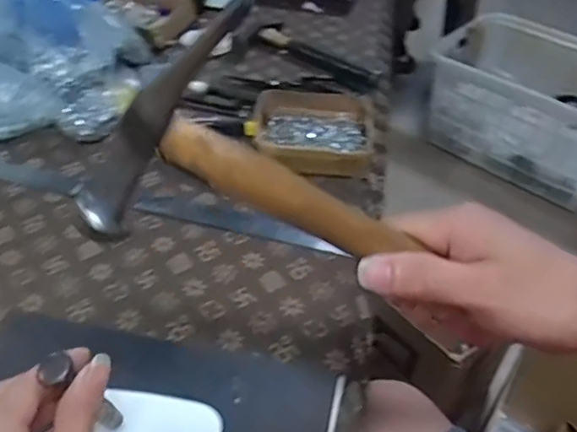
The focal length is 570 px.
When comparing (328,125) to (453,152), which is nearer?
(328,125)

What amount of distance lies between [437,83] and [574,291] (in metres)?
1.55

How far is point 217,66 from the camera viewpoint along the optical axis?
81.8 cm

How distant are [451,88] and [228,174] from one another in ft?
5.22

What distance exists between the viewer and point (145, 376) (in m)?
0.45

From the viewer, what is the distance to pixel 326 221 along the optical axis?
0.28 meters

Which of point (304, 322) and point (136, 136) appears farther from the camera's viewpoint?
point (304, 322)

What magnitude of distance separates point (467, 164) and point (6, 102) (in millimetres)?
1491

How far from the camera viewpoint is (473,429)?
118.7 cm

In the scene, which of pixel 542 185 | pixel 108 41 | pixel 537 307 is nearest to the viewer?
pixel 537 307

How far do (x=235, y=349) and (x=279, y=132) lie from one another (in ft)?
1.05

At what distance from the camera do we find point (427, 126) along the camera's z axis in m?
1.87

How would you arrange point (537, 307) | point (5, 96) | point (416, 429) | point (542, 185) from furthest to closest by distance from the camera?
point (542, 185), point (5, 96), point (416, 429), point (537, 307)

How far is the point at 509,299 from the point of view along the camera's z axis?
0.28 m

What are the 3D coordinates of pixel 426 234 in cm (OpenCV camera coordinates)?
(7.4, 1.0, 30.3)

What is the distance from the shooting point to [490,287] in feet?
0.92

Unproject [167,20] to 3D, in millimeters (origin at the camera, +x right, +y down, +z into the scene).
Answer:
(-188, -304, 881)

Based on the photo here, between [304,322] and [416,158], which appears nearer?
[304,322]

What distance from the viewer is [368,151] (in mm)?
658

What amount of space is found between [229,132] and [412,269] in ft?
1.58

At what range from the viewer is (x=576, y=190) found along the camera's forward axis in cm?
166.5

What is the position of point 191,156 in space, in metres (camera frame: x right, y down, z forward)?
(-0.045, -0.028, 0.263)

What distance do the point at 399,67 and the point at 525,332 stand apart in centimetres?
181.5
